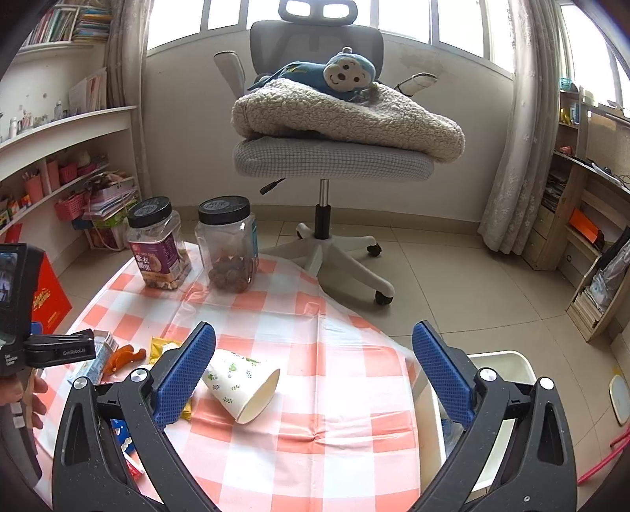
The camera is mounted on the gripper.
Say how far pixel (115, 314) is from the tipped paper cup at (241, 388).
(A) 43.8 in
(B) 7.4 in
(C) 24.3 in
(D) 13.4 in
(D)
How far back from the lens is the tipped paper cup at (241, 388)?
(A) 19.3 in
(B) 40.5 in
(C) 9.2 in
(D) 4.4 in
(C)
Work out which of pixel (115, 314) and pixel (353, 282) is closer to the camera.
(A) pixel (115, 314)
(B) pixel (353, 282)
(A)
depth of pixel (406, 365)
(A) 20.1 in
(B) 13.1 in
(C) 5.6 in
(D) 8.5 in
(B)
Between pixel (146, 217) and pixel (255, 194), which is at greater depth?
(A) pixel (146, 217)
(B) pixel (255, 194)
(B)
Guess how far pixel (321, 158) is from the lens.
(A) 29.8 in
(B) 17.1 in
(C) 9.8 in
(B)
distance from pixel (321, 158) to pixel (255, 194)?
(A) 36.0 in
(B) 16.4 in
(A)
Say the depth of pixel (277, 262).
(A) 21.4 in
(B) 42.6 in
(C) 5.4 in
(D) 10.8 in
(A)
